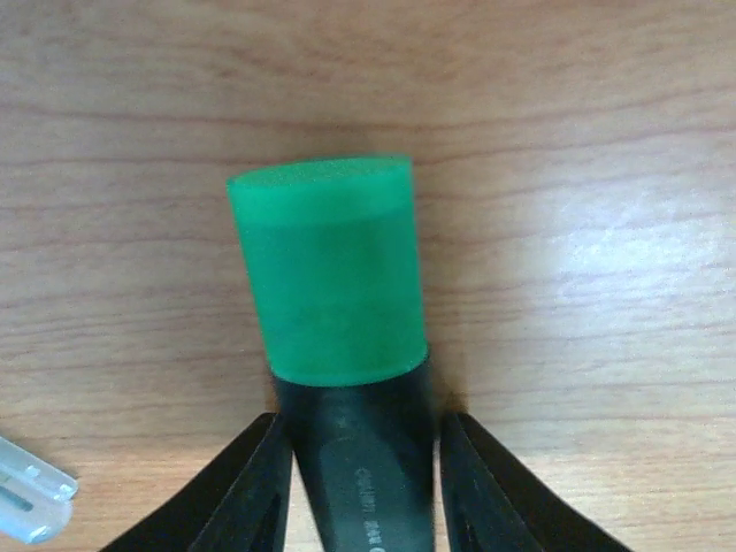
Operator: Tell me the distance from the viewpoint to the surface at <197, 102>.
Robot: approximately 7 centimeters
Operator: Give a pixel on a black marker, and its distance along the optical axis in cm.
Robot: <329, 276>, 7 centimeters
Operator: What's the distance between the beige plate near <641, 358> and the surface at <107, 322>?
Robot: No beige plate in view, so I can't say.
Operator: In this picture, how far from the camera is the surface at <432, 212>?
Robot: approximately 7 centimeters
